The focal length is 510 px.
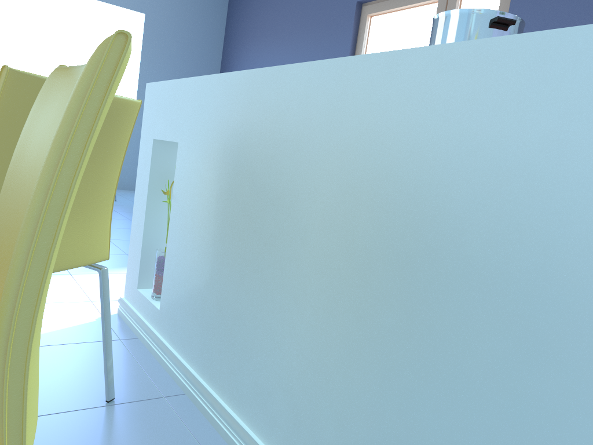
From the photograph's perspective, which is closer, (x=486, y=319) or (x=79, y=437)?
(x=486, y=319)

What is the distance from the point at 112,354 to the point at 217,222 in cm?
40

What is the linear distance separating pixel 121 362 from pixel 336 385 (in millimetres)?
812

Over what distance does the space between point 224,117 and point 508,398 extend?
880 millimetres

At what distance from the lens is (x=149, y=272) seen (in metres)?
1.70

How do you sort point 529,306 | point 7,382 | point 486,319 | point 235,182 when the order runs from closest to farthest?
point 7,382 → point 529,306 → point 486,319 → point 235,182

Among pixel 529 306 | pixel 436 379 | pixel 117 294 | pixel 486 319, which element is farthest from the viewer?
pixel 117 294

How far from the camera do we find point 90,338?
1559 mm

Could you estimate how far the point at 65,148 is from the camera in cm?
40

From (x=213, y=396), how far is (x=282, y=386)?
280mm

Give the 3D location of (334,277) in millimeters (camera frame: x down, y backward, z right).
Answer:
(92, -854, 63)

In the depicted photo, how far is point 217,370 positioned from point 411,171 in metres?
0.71

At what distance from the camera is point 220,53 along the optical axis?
6.27m

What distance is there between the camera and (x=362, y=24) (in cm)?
424

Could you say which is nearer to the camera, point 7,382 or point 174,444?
point 7,382

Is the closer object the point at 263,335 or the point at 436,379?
the point at 436,379

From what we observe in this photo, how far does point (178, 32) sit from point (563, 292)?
240 inches

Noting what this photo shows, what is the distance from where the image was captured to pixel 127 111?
3.50ft

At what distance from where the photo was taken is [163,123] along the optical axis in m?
1.56

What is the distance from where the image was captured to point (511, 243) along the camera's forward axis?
594 mm

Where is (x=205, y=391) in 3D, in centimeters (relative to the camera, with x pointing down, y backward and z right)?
(40, -120, -21)

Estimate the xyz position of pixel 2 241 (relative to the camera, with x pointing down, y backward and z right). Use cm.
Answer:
(2, -61, -35)

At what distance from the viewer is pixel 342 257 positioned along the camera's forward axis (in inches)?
33.1
